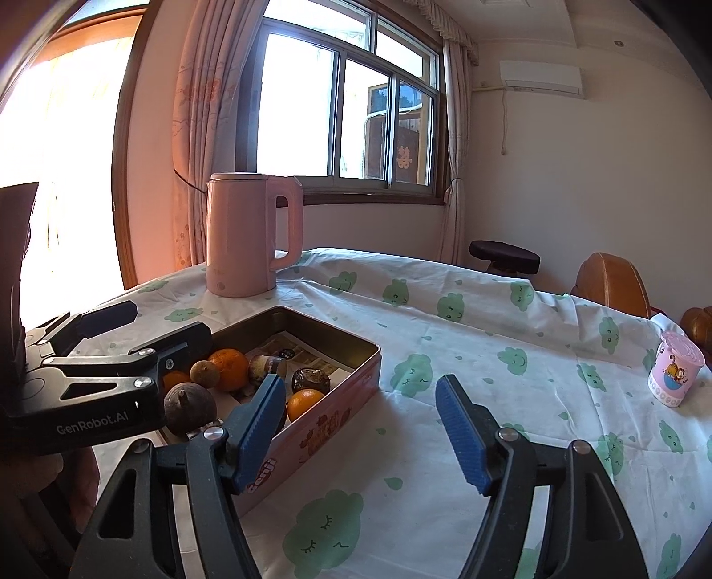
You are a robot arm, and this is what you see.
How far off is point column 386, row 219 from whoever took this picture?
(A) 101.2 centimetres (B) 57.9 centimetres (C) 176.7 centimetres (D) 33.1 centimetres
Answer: C
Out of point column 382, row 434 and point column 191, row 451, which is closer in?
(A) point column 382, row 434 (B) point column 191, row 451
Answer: B
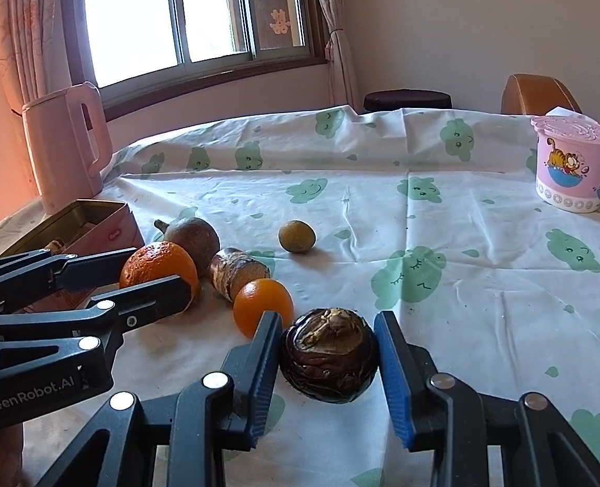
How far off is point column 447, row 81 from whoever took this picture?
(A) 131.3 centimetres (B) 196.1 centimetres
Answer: B
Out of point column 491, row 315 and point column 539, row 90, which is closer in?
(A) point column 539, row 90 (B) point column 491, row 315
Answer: B
